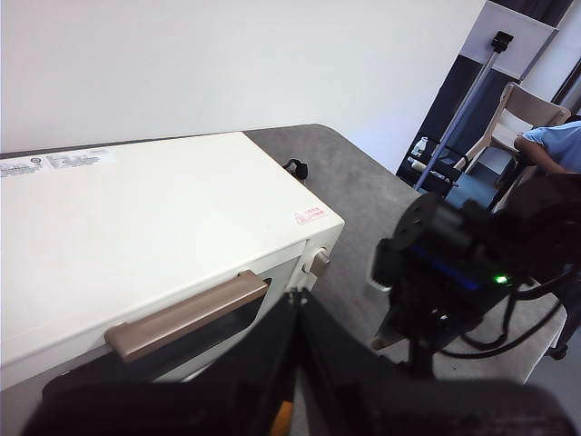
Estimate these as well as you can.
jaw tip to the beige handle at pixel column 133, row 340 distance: 21.1 cm
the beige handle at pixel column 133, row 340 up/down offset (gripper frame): 11.1 cm down
